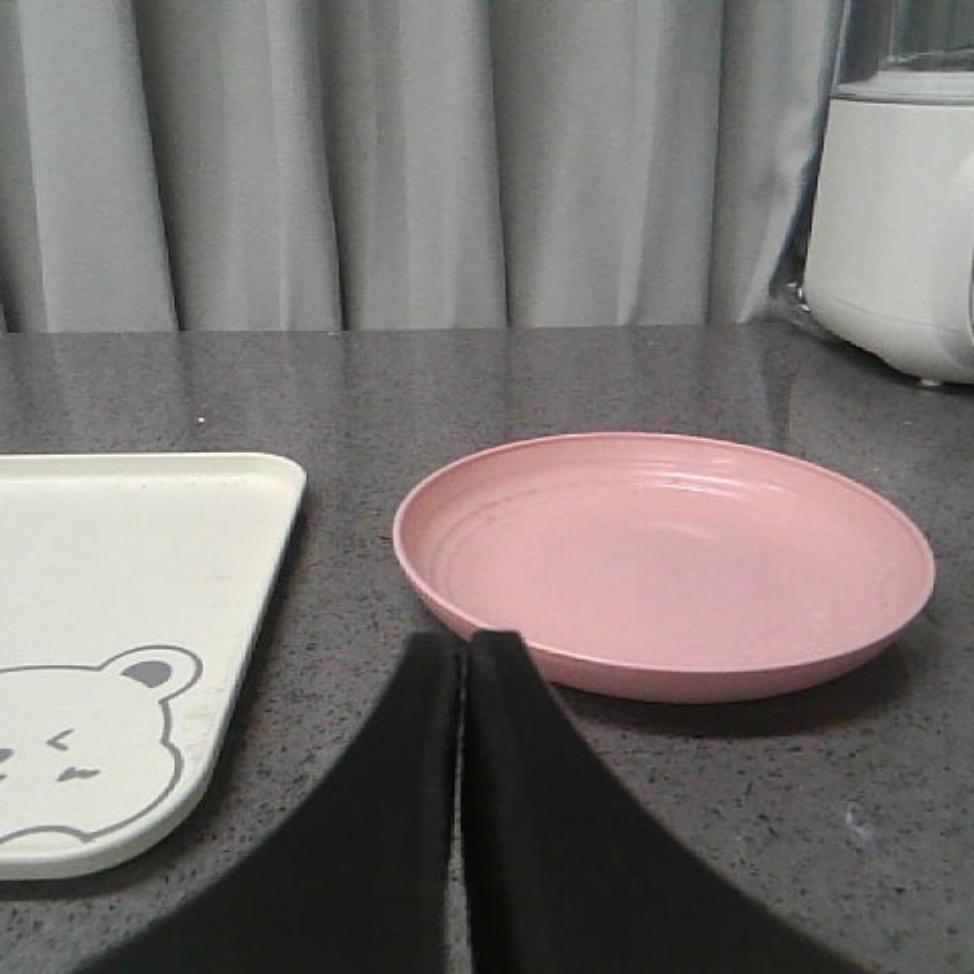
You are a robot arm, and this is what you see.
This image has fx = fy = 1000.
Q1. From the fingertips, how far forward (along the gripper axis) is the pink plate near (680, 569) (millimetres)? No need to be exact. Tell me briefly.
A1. Still 250 mm.

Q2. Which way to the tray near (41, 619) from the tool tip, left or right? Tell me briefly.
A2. The tray near (41, 619)? left.

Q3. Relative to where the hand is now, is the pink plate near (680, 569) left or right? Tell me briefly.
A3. Right for the pink plate near (680, 569).

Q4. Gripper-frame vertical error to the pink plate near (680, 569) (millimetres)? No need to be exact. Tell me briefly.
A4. Shift 113 mm down.

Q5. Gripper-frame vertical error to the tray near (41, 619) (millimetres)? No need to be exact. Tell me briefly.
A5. You'd move 118 mm down.

